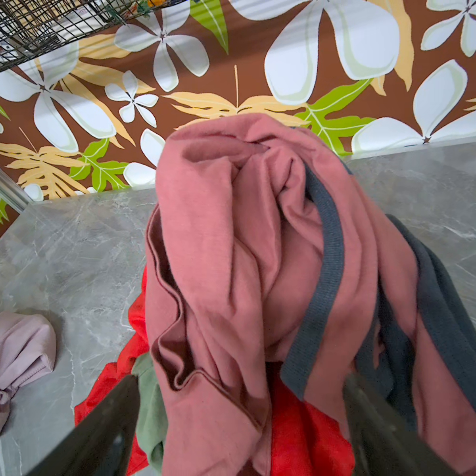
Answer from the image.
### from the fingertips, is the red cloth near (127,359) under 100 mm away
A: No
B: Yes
A

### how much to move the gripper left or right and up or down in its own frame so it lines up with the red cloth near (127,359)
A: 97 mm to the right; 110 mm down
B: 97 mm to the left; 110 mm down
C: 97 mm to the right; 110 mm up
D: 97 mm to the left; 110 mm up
B

